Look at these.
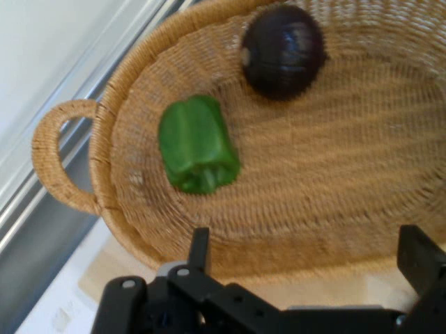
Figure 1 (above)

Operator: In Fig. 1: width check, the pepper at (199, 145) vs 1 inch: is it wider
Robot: yes
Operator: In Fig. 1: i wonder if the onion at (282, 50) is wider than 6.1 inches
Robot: no
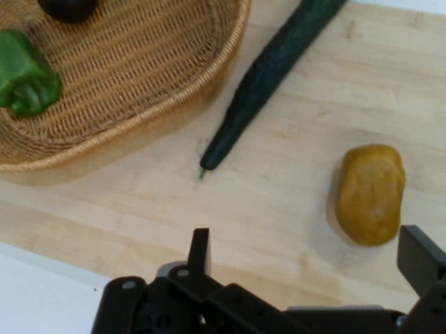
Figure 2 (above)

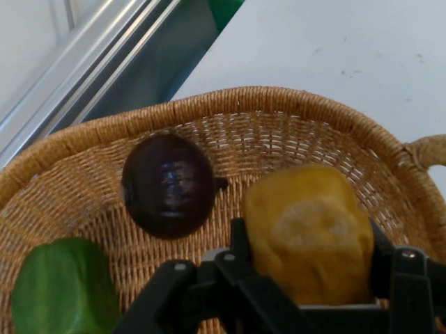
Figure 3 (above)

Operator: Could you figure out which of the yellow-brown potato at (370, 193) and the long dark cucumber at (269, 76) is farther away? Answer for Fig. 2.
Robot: the long dark cucumber
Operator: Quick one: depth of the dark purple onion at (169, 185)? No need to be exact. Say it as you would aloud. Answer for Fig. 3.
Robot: twelve inches
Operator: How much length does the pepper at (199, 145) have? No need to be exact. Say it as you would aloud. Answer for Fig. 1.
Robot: three inches
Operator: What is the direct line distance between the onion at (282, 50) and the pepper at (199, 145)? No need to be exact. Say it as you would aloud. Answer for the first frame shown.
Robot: four inches
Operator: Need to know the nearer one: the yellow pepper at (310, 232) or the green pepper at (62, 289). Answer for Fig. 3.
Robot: the yellow pepper
